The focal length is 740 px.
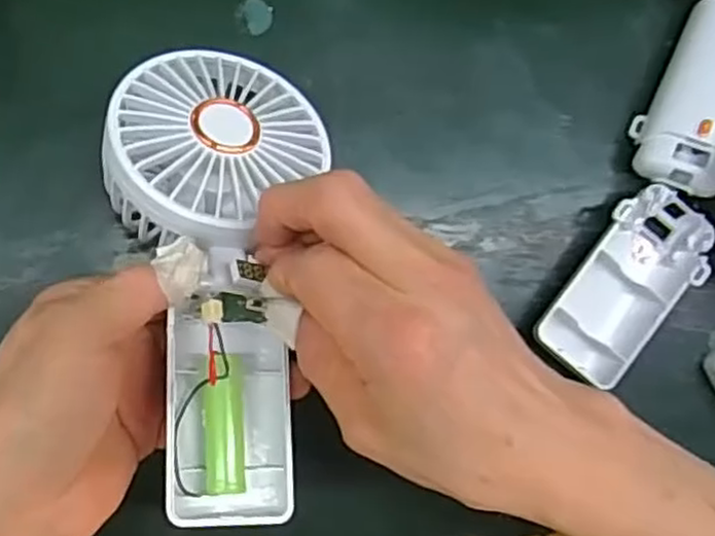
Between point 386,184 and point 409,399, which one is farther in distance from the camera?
point 386,184

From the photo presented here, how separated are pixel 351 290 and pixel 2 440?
11.1 centimetres

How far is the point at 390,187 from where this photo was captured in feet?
1.14

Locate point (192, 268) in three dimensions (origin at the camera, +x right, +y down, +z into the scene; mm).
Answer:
(-56, 0, 244)

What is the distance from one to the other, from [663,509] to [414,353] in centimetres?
9.6

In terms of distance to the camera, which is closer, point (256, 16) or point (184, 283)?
point (184, 283)

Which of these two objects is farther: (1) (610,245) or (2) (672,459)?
(1) (610,245)

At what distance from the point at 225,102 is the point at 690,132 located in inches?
8.84

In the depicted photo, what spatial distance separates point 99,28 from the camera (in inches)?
12.39

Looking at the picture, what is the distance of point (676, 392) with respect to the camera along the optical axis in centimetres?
39.3

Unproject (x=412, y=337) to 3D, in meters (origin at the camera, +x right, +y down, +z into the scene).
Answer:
(0.014, 0.019, 0.209)

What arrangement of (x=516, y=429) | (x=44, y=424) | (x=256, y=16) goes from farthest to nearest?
(x=256, y=16) → (x=516, y=429) → (x=44, y=424)

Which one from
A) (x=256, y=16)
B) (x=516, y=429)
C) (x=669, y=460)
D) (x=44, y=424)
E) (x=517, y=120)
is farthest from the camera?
(x=517, y=120)

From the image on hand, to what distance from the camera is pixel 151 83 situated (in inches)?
10.92

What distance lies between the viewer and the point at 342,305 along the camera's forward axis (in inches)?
8.68

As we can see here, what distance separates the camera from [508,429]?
0.23m

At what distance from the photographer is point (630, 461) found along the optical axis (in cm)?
24.5

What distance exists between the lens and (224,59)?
0.30m

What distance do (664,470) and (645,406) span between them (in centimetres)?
13.7

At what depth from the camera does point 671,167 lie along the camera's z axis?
0.38 metres

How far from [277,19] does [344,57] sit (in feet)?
0.12

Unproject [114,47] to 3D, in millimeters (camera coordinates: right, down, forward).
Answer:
(-109, -99, 316)

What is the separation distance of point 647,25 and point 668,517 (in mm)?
255
